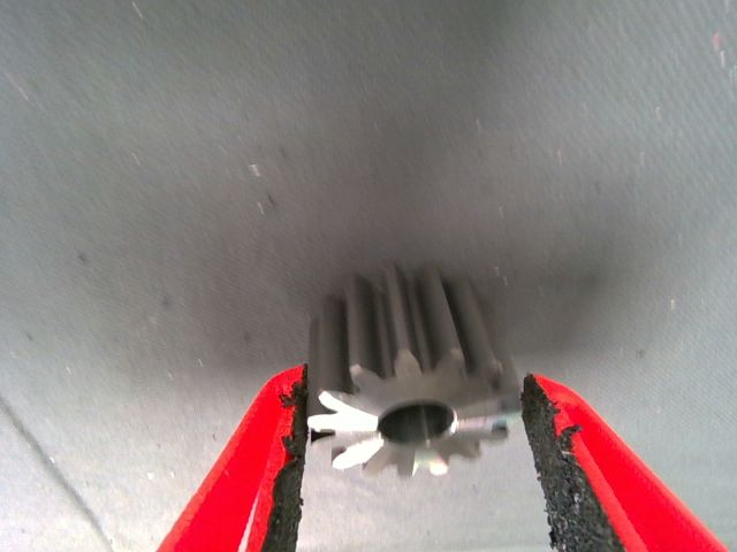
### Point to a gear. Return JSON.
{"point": [405, 385]}

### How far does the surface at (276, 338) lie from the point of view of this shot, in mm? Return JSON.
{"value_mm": 103}

